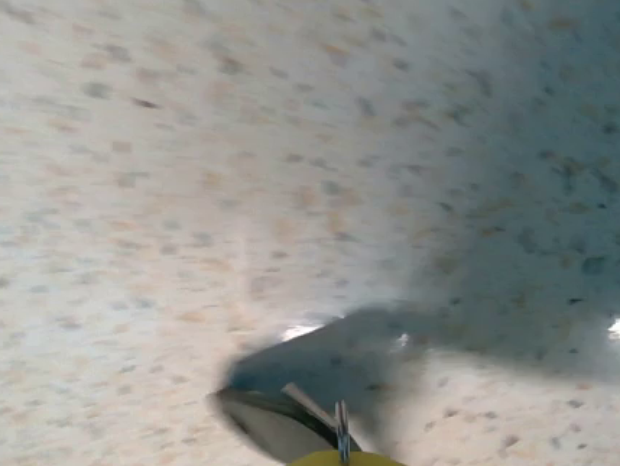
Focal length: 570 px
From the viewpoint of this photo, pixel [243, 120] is 10 cm away.
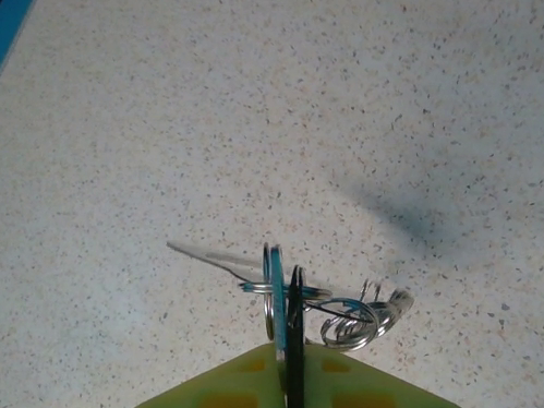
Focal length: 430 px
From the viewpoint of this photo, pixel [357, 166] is 30 cm away.
